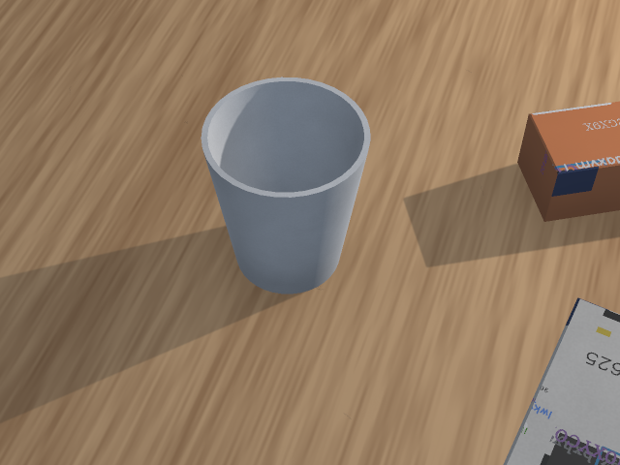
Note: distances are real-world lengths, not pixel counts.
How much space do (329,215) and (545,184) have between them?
0.142 m

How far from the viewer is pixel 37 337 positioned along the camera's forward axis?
51.8 cm

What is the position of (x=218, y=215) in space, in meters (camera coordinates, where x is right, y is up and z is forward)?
(-0.051, 0.010, 0.570)

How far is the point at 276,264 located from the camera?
511mm

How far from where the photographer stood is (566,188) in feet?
1.798

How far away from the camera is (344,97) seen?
50.0 cm

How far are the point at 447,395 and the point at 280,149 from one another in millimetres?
154

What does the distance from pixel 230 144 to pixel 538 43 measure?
256 millimetres

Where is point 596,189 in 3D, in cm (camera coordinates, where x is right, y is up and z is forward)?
(15.6, 2.3, 55.4)

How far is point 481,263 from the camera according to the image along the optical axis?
550mm

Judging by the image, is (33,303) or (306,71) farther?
(306,71)

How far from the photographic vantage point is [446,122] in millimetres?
619

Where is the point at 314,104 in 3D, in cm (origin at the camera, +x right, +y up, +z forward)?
(0.2, 6.5, 51.4)

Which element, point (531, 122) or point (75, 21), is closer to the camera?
point (531, 122)

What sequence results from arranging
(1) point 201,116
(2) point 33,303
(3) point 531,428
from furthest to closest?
1. (1) point 201,116
2. (2) point 33,303
3. (3) point 531,428

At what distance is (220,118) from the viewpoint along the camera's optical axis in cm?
49.9

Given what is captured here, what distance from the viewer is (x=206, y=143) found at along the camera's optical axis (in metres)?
0.480

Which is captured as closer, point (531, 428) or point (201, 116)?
point (531, 428)

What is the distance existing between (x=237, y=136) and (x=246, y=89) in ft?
0.085

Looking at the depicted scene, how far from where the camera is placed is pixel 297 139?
532 mm

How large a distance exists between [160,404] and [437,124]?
0.245 m

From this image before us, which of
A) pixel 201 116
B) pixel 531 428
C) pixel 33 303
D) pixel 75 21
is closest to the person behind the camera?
pixel 531 428

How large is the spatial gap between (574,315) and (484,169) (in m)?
0.321
